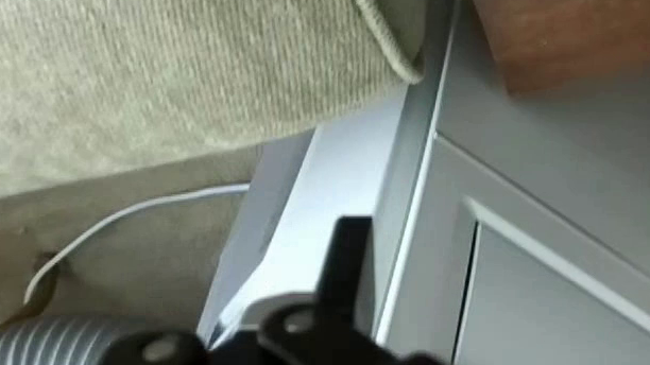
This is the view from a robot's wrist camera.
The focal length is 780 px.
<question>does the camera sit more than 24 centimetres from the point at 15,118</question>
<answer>yes</answer>
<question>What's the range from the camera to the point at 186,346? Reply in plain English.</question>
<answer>The point at 186,346 sits about 11.4 centimetres away.</answer>
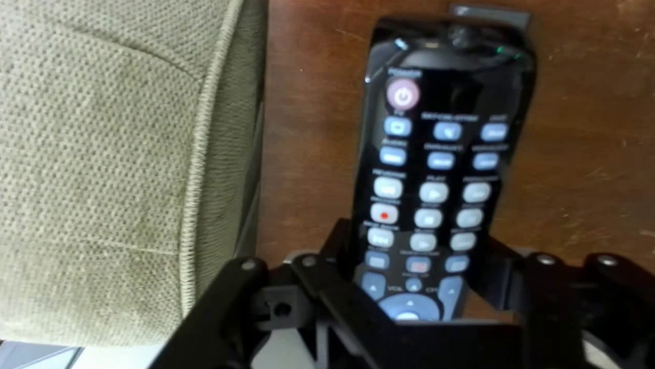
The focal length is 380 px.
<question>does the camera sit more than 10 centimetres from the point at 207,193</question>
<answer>yes</answer>
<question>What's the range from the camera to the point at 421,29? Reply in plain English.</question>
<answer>The point at 421,29 sits about 10.4 centimetres away.</answer>
